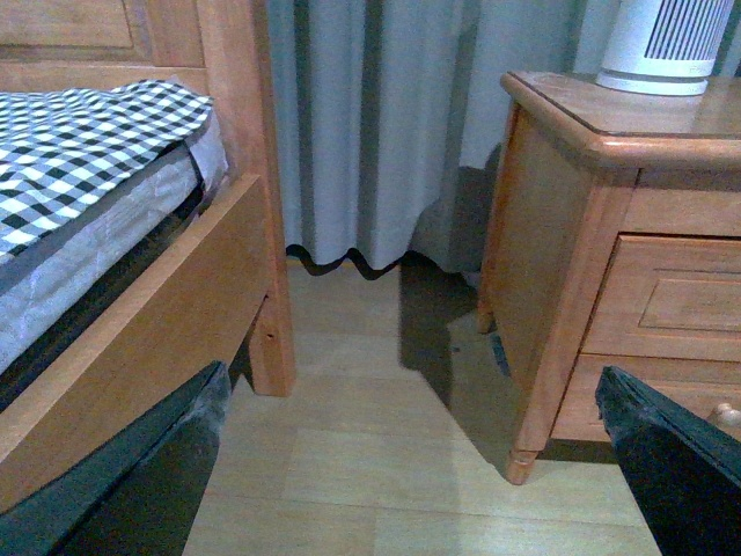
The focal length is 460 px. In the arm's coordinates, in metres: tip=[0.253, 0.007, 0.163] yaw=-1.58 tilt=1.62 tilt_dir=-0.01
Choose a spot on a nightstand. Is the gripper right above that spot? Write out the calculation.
Nightstand: at (556, 243)
Where the gripper would land: below the picture
Offset right in the picture ≈ 0.191 m
Offset up in the picture ≈ 0.371 m
Picture right, in the arm's axes = (cos(yaw), sin(yaw)) = (cos(-1.58), sin(-1.58)) = (-0.009, -1.000)
Picture up, in the arm's axes = (-sin(yaw), cos(yaw)) = (1.000, -0.009)
Move = offset right × picture right + offset up × picture up = 0.191 × (-0.009, -1.000) + 0.371 × (1.000, -0.009) = (0.369, -0.194) m
New position = tip + move = (0.253, 0.007) + (0.369, -0.194) = (0.622, -0.187) m
Length of the move = √(0.369² + (-0.194)²) = 0.417 m
Lined up (within 0.02 m)? 0.417 ≥ 0.02, so no
